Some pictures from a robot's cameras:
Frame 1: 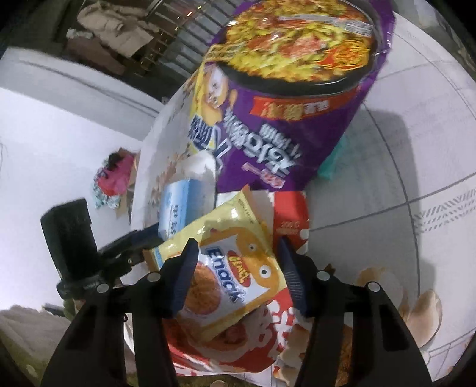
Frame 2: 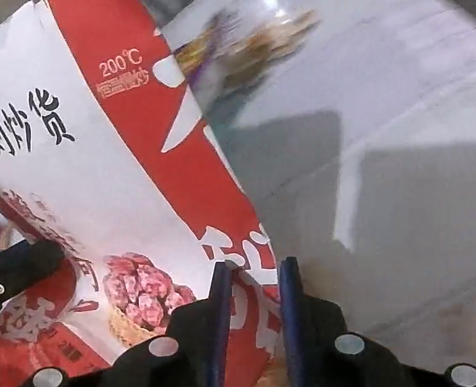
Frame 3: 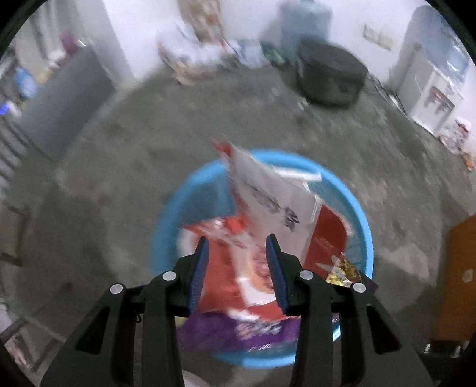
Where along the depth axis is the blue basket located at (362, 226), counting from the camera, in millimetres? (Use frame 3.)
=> 202 mm
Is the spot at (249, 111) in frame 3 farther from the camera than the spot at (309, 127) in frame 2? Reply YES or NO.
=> YES
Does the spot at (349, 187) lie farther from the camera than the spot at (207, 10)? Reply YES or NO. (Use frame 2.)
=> NO
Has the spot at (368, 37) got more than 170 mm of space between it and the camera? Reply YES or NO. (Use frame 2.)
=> YES
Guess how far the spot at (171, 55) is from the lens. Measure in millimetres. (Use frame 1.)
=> 1698 mm
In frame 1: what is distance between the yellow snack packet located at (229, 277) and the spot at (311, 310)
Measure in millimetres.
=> 77 mm
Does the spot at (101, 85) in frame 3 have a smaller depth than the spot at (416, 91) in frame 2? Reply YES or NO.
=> NO
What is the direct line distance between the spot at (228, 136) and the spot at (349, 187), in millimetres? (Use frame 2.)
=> 119 mm
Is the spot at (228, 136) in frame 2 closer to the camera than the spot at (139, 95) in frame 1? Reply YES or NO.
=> YES
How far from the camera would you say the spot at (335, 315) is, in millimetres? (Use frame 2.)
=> 94 mm
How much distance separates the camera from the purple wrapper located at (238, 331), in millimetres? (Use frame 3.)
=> 147 mm
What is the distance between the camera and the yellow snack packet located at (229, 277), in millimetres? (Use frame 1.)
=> 125 mm
